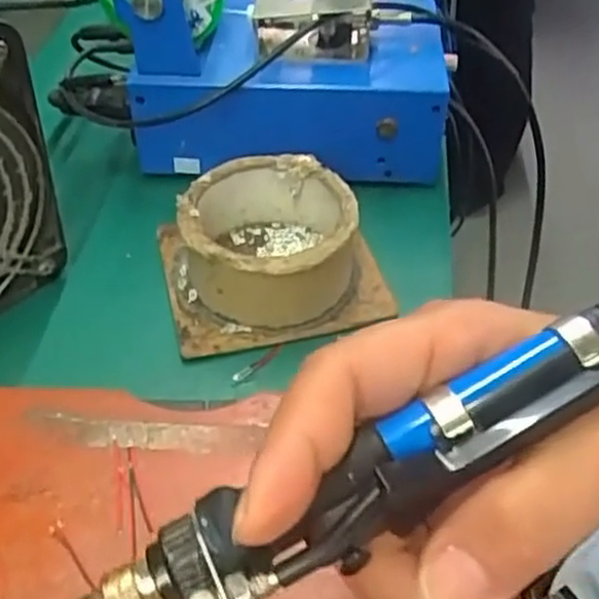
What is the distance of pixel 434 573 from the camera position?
17.4cm

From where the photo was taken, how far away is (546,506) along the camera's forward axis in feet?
0.562

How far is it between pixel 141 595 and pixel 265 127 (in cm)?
30.6

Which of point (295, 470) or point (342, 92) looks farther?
point (342, 92)

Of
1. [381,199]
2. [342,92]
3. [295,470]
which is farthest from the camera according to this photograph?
[381,199]

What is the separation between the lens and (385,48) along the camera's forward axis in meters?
0.435

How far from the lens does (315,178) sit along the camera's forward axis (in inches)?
15.39

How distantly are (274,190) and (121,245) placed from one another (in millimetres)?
114

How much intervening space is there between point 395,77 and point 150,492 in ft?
0.842

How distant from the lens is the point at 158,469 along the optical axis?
28.2 centimetres

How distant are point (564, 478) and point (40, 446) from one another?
0.194m

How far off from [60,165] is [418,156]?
0.226 m

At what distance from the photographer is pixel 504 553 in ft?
0.559

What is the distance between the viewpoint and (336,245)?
1.151 ft

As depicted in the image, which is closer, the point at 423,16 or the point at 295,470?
the point at 295,470

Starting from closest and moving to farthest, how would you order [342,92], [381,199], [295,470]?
1. [295,470]
2. [342,92]
3. [381,199]

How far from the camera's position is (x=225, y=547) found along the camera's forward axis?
170mm

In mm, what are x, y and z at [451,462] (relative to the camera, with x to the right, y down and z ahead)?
(35, 37, 177)

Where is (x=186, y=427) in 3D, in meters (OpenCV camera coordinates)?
(-0.044, 0.048, 0.294)

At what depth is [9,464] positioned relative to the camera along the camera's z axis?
0.923 ft

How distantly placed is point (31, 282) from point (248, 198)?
12.3 cm

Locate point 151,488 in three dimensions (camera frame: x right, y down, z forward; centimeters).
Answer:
(-5.4, 6.7, 27.6)

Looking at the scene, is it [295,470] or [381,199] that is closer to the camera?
[295,470]
